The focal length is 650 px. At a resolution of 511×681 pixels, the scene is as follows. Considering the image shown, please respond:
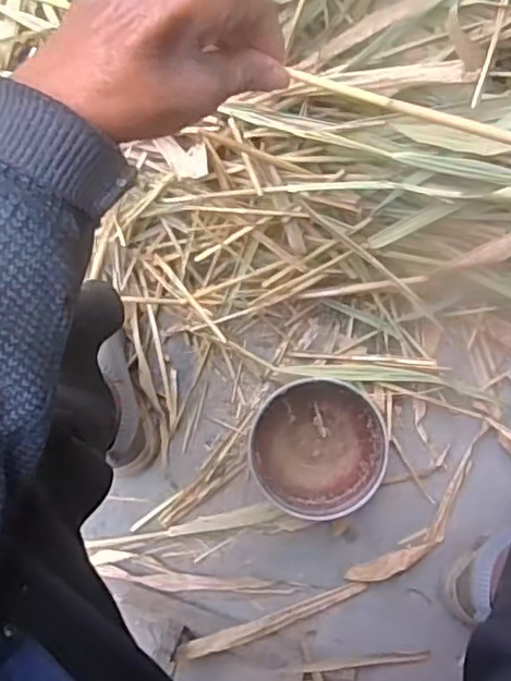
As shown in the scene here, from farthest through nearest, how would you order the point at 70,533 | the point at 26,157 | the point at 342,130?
the point at 342,130 → the point at 70,533 → the point at 26,157

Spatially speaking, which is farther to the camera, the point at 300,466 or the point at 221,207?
the point at 300,466

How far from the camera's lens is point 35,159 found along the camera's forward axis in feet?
0.925

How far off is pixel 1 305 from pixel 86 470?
0.190m

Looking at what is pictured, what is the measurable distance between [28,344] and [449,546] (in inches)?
26.48

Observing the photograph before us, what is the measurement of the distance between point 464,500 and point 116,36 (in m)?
0.705

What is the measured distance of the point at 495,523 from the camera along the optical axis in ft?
2.630

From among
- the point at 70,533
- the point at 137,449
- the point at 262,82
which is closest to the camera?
the point at 262,82

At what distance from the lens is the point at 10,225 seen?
0.281 m

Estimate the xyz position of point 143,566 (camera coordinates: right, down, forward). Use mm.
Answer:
(-139, 284, 838)

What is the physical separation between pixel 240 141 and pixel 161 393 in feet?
1.084

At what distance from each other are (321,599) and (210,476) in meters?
0.208

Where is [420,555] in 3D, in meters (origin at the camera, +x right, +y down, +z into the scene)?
(0.208, 0.270, 0.808)

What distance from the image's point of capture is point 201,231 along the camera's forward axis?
30.15 inches

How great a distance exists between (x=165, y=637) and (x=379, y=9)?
2.474ft

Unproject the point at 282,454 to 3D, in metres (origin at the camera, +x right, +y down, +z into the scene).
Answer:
(0.036, 0.144, 0.823)

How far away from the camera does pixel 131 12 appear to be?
0.951 ft

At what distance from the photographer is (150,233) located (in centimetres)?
81.4

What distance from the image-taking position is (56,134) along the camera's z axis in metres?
0.281

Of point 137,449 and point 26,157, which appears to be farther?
point 137,449

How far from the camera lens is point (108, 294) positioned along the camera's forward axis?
66.9cm

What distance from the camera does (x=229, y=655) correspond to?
2.669ft
